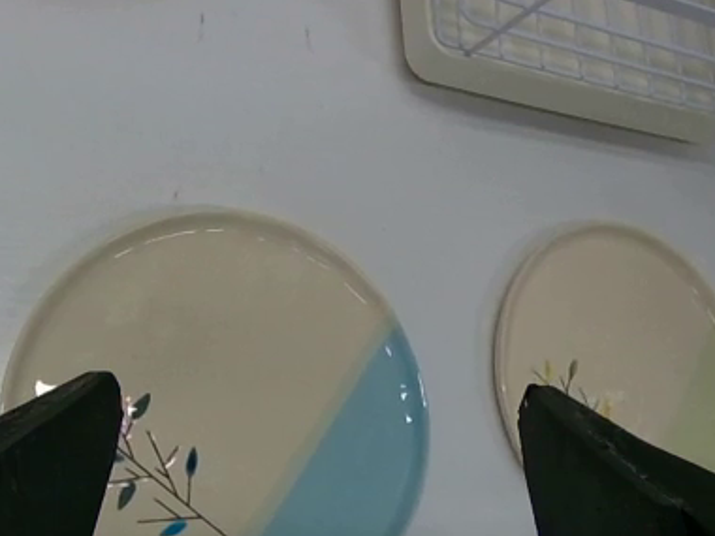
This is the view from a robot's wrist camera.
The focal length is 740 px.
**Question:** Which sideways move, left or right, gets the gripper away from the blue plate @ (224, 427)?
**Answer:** right

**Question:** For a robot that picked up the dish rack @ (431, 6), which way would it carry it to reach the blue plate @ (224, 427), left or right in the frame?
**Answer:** left

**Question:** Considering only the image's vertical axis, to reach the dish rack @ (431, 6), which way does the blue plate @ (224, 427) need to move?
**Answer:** up

